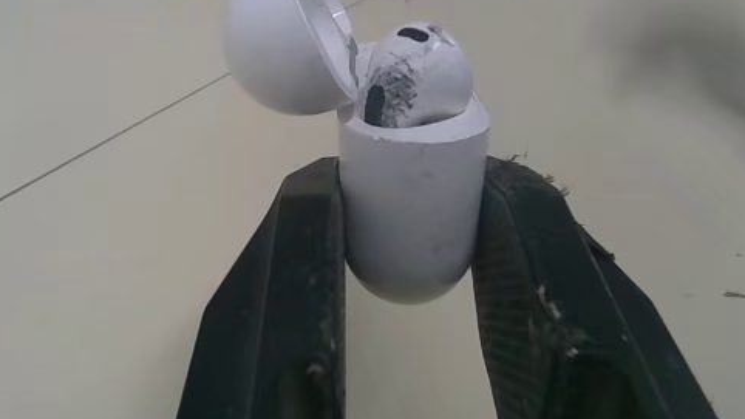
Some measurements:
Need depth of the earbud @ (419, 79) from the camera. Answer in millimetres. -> approx. 74 mm
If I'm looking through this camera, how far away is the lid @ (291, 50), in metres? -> approx. 0.072 m
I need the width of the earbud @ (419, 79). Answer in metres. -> approx. 0.013 m
